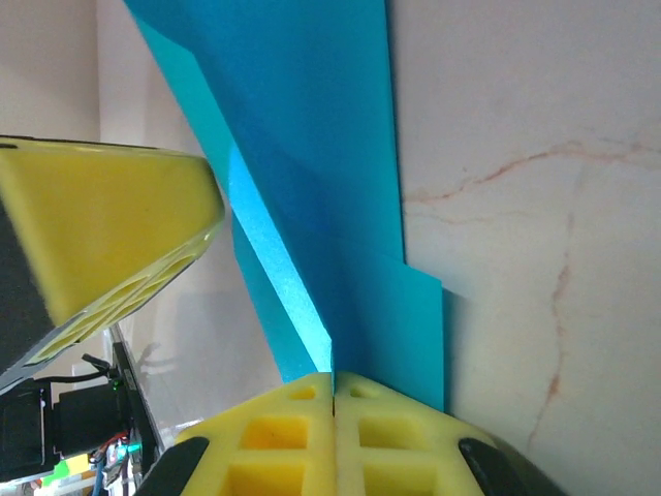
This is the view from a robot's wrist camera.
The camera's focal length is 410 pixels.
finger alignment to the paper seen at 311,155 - 0.5 centimeters to the left, 5.0 centimeters up
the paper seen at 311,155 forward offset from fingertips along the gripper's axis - 2.0 centimeters
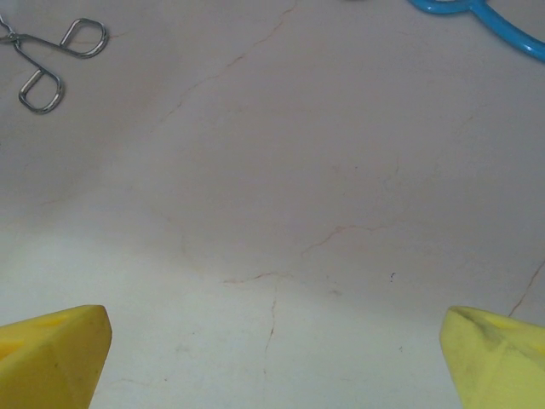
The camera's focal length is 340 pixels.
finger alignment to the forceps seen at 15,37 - 26.5 centimeters to the left, 7.2 centimeters up
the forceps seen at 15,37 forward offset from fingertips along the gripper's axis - 30.8 centimeters
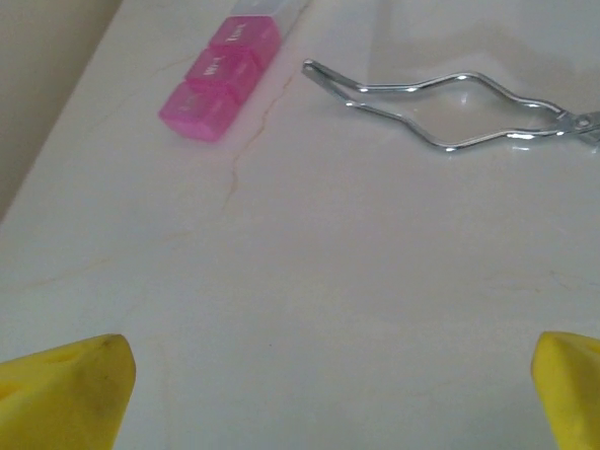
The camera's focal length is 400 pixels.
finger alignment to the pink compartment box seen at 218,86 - 6.7 centimeters to the left, 3.3 centimeters up
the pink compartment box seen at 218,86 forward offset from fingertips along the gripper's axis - 17.7 centimeters
